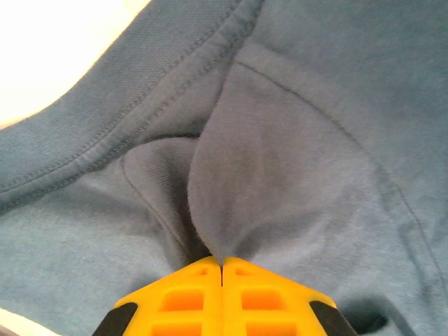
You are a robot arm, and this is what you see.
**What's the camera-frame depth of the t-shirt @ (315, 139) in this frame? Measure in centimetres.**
8.7 centimetres

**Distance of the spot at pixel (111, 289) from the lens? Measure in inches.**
4.5 inches

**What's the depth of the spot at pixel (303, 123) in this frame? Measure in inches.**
3.4 inches

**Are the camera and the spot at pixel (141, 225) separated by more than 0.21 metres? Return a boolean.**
false

